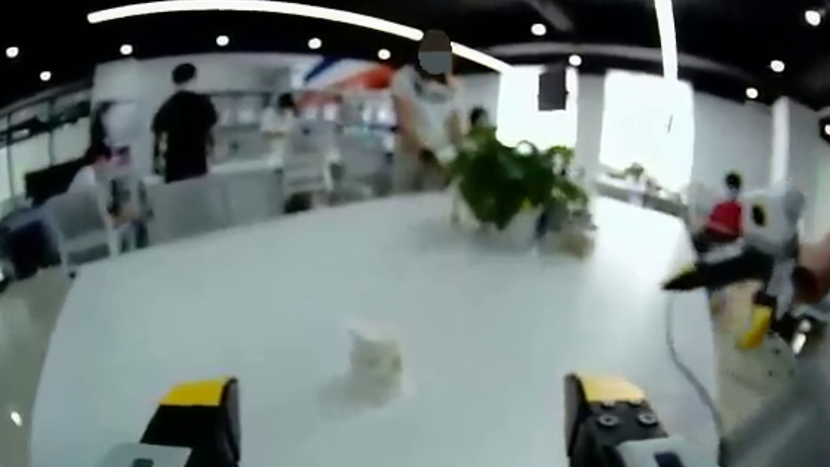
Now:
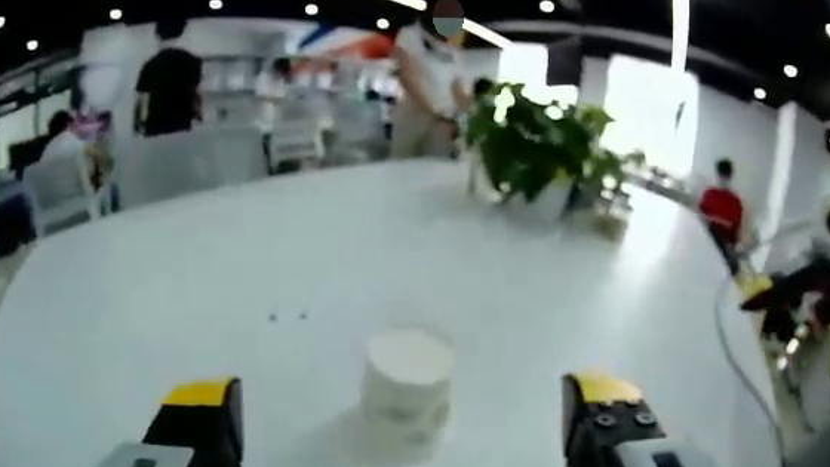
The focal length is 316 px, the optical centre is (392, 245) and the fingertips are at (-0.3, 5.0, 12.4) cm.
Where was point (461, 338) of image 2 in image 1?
[439, 354]
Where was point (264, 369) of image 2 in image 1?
[267, 381]
